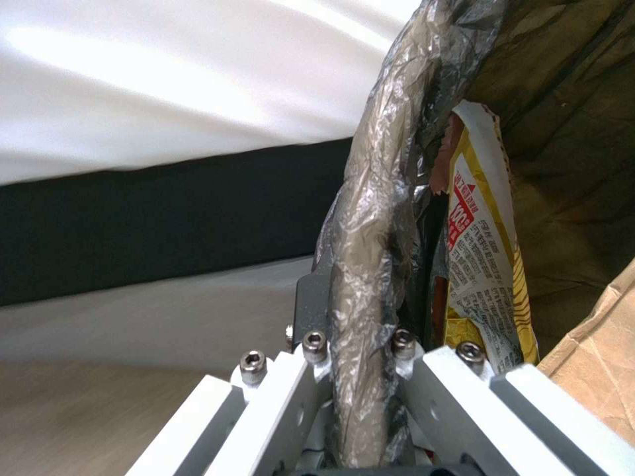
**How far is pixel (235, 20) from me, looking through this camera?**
25.2 centimetres

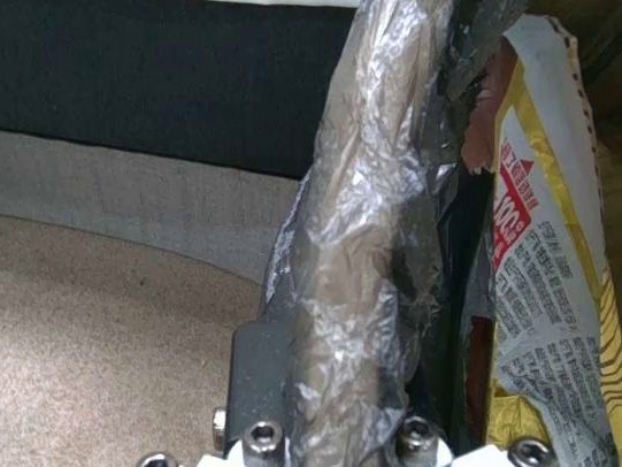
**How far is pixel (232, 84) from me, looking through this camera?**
43.3 centimetres

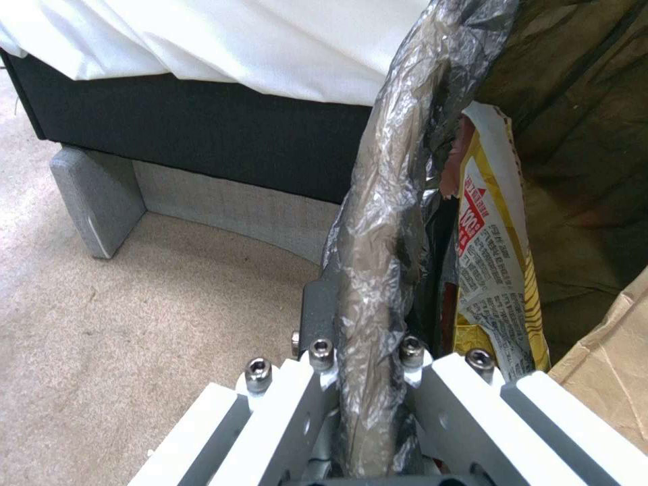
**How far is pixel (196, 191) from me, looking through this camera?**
61.5 centimetres

